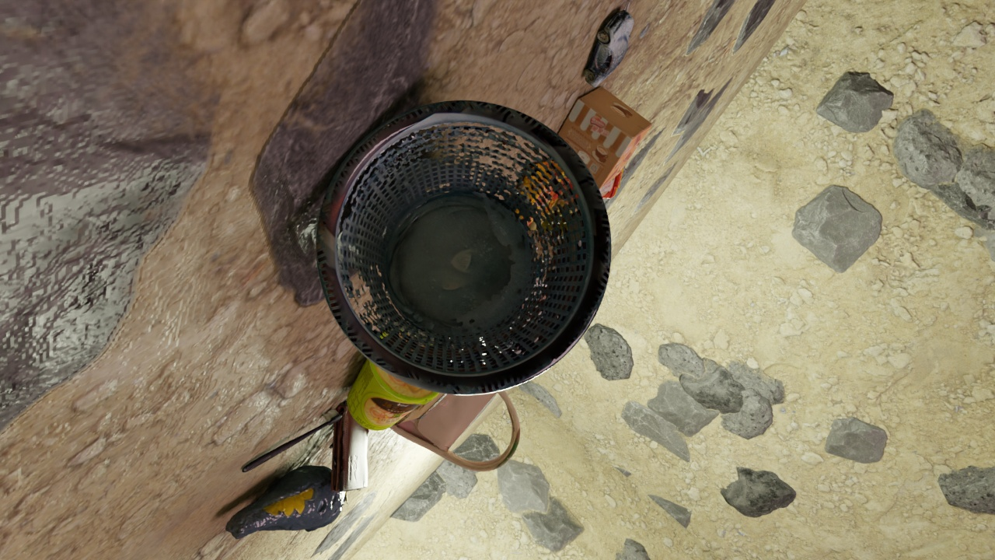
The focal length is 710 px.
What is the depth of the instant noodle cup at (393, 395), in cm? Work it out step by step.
Edges: (366, 360), (440, 395)
Actual size parallel to the image plane ≈ 11.3 cm
Size in the image = sqrt((440 - 366)^2 + (395 - 360)^2) = 82 px
Distance from the camera = focal length * actual size / size in the image = 710 * 11.3 / 82 = 97.8 cm
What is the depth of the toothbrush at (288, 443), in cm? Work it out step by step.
Edges: (242, 472), (340, 413)
Actual size parallel to the image plane ≈ 15.1 cm
Size in the image = sqrt((340 - 242)^2 + (472 - 413)^2) = 114 px
Distance from the camera = focal length * actual size / size in the image = 710 * 15.1 / 114 = 94.0 cm
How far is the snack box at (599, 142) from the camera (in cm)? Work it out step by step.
Edges: (646, 118), (600, 195)
Actual size parallel to the image plane ≈ 12.4 cm
Size in the image = sqrt((646 - 600)^2 + (195 - 118)^2) = 90 px
Distance from the camera = focal length * actual size / size in the image = 710 * 12.4 / 90 = 97.8 cm
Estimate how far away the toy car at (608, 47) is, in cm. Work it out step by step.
Edges: (623, 9), (596, 86)
Actual size parallel to the image plane ≈ 9.9 cm
Size in the image = sqrt((623 - 596)^2 + (86 - 9)^2) = 82 px
Distance from the camera = focal length * actual size / size in the image = 710 * 9.9 / 82 = 85.7 cm
